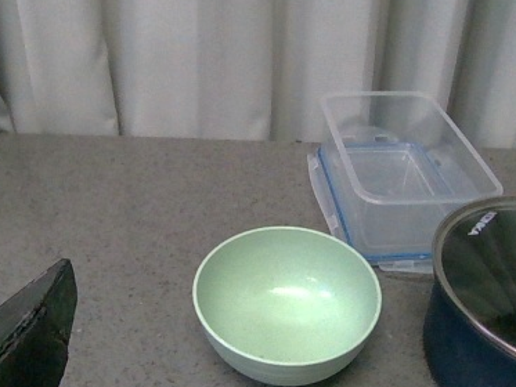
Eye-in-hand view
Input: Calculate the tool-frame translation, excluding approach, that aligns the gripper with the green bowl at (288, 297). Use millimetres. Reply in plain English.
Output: In the end effector's frame, pointing the fingers straight at the green bowl at (288, 297) calls for a shift of 25 millimetres right and 262 millimetres down.
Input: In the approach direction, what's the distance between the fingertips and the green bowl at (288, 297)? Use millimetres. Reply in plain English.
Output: Along the tool axis, the green bowl at (288, 297) sits beyond the tool tip by 254 millimetres.
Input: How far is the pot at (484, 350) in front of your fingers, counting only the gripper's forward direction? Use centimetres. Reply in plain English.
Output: The forward distance from the fingertips along the tool axis to the pot at (484, 350) is 15.1 centimetres.
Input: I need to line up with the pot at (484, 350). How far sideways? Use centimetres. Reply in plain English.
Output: The left/right gap between the gripper fingers and the pot at (484, 350) measures 13.6 centimetres right.
